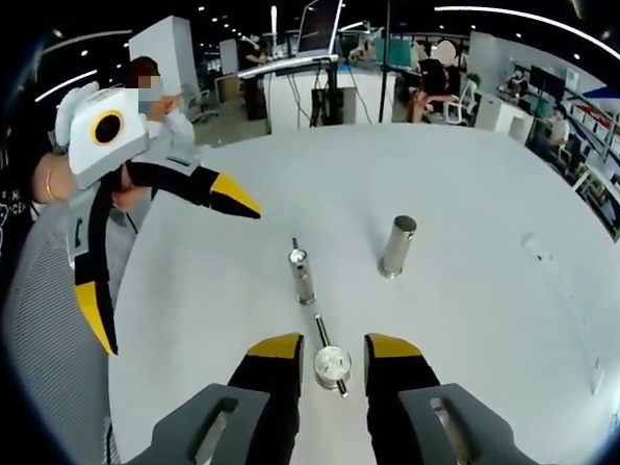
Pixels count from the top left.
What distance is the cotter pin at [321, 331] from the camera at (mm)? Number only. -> 168
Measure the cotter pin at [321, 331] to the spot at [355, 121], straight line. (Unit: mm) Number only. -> 2068
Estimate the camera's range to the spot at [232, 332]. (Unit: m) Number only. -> 0.174
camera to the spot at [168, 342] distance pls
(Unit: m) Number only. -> 0.164
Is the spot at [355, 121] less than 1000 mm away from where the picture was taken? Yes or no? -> no
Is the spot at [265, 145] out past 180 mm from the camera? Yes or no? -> yes
